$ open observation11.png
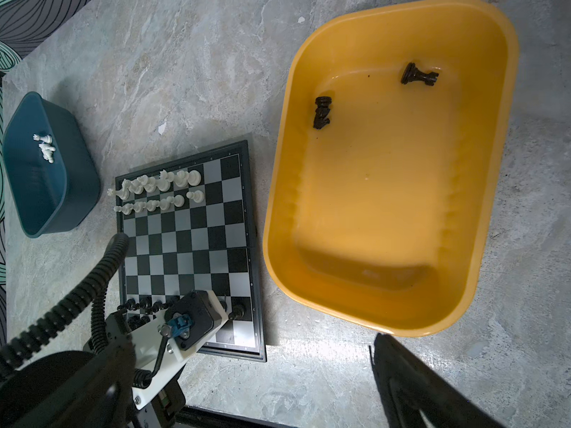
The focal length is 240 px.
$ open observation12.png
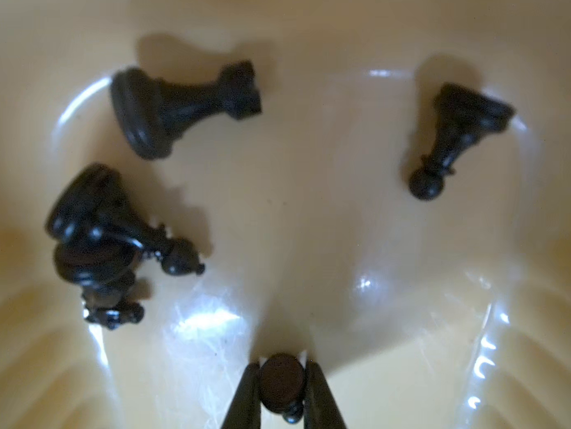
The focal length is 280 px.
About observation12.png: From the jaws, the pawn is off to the right as seen in the photo.
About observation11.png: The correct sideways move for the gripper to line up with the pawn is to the left.
